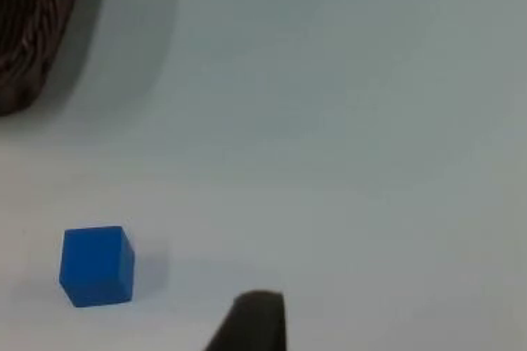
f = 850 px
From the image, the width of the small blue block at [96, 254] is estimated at 0.037 metres.
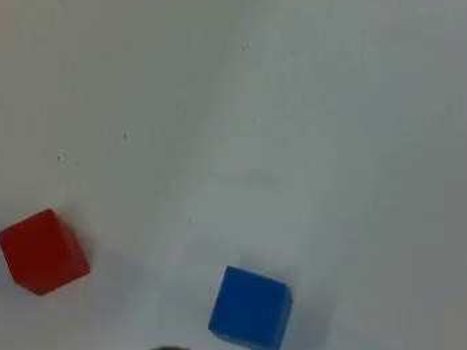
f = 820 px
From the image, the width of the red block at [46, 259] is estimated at 0.032 metres.
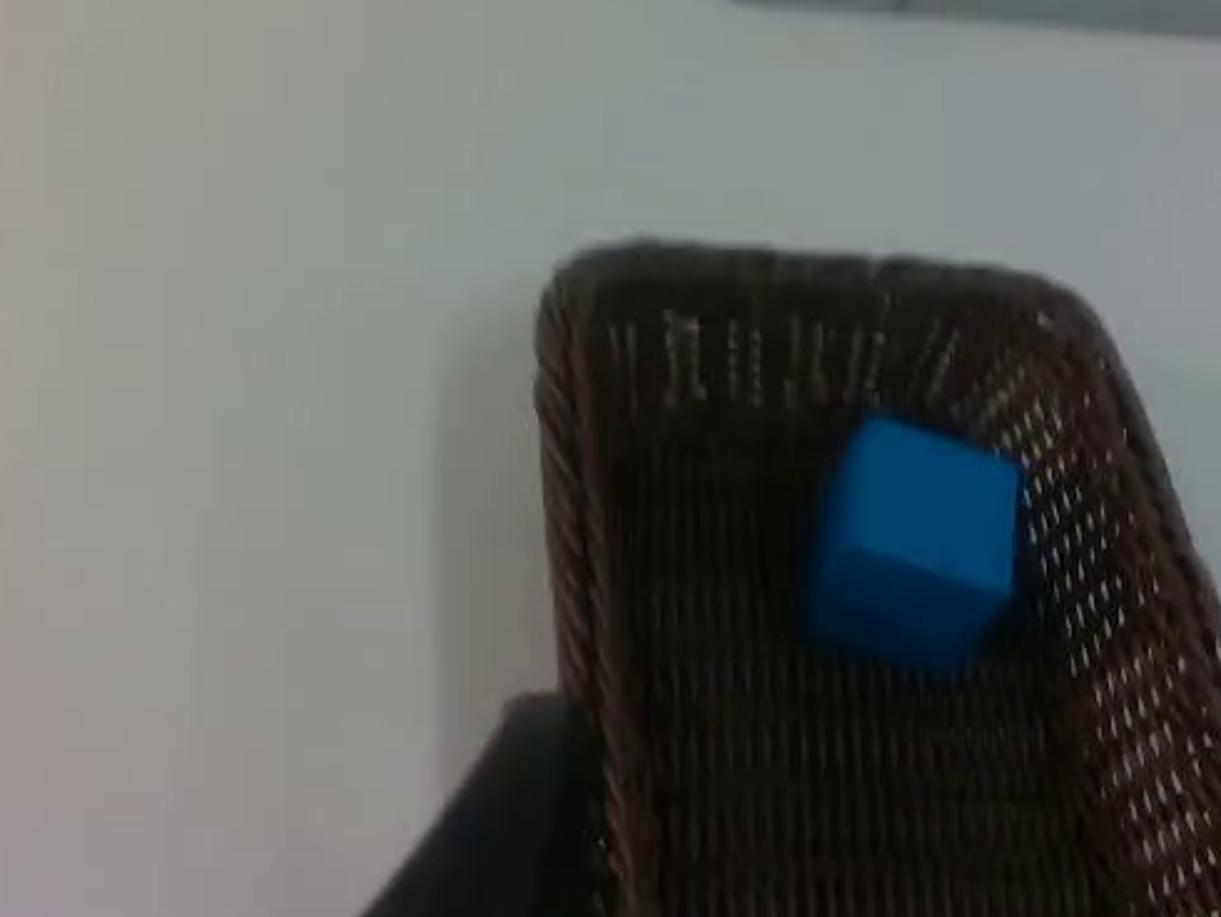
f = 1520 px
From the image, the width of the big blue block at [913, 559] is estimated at 0.056 metres.
